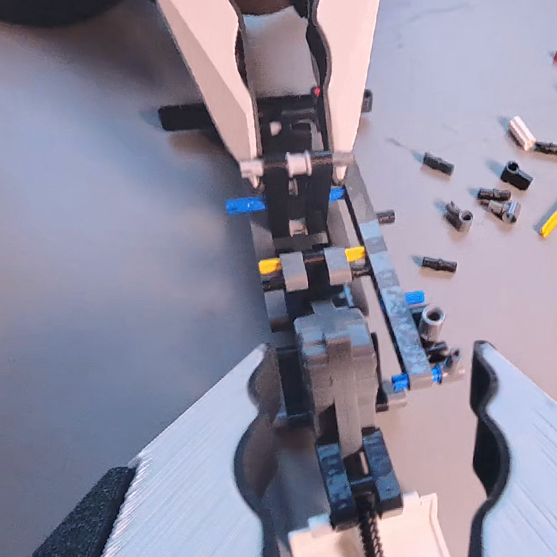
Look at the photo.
> Not the pixel distance, the real one: how far is the surface at column 511, row 517 from the surface at column 454, row 428? Give it in mm. Tell me briefly.
138 mm or so.
> Where along the depth axis is the surface at column 552, row 293, counting from the camera? Give it in mm. Tell me briefly.
The camera is 230 mm from the surface at column 552, row 293.
> Depth to the surface at column 48, row 474, please. Give it in mm. Tell me briefly.
Around 204 mm.
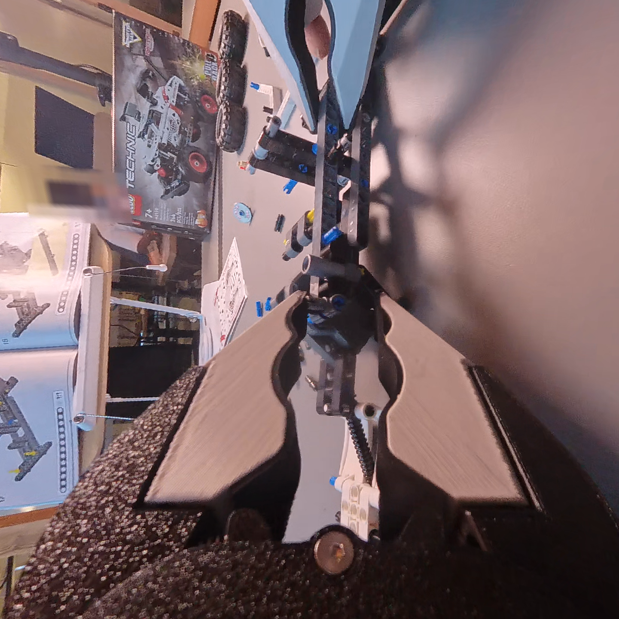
> Not the pixel distance, the real one: how far is the surface at column 562, row 78 from the surface at column 405, row 301? Give it in mm. Tell me briefly.
97 mm or so.
> Where along the depth axis is the surface at column 405, row 301, counting from the camera? Give it in mm. Tell me briefly.
The camera is 167 mm from the surface at column 405, row 301.
> Depth to the surface at column 410, row 176, please. Give it in mm. Tell me briefly.
Around 170 mm.
